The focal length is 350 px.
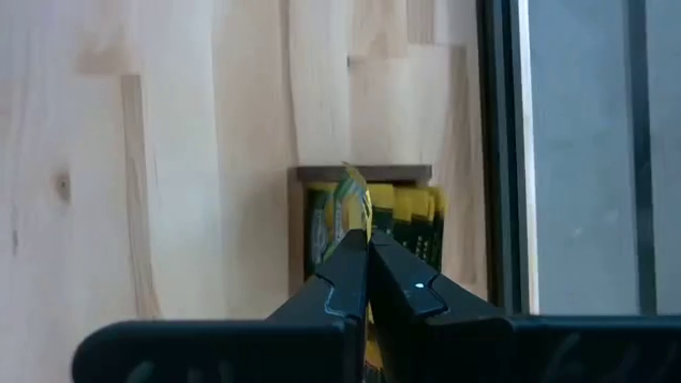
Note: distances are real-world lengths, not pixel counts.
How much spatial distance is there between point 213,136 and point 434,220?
149 millimetres

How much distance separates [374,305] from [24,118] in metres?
0.240

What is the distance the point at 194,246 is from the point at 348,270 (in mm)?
175

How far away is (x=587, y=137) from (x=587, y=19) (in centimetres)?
41.1

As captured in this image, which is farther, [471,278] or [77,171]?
[471,278]

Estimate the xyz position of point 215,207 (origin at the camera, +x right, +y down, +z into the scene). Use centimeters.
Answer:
(-8.1, 1.0, 22.4)

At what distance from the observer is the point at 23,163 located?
0.676 feet

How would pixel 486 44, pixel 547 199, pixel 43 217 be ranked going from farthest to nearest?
1. pixel 547 199
2. pixel 486 44
3. pixel 43 217

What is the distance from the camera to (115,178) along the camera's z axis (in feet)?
0.703

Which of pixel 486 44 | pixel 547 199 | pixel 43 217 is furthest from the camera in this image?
pixel 547 199

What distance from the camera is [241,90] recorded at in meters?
0.225

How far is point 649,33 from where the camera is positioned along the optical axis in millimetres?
1250

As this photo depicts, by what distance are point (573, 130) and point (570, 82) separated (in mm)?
168

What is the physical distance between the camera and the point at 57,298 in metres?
0.210

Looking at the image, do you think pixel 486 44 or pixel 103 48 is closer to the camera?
pixel 103 48

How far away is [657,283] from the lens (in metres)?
1.291

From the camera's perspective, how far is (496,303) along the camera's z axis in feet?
0.818

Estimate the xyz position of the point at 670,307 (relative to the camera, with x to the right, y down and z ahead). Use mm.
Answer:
(1239, 435, 1302)

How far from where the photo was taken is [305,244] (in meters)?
0.226

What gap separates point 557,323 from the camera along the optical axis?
35mm

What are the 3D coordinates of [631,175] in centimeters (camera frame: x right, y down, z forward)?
(105.7, -5.8, 125.8)

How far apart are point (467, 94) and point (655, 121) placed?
148.4 centimetres

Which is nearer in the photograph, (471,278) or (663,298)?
(471,278)
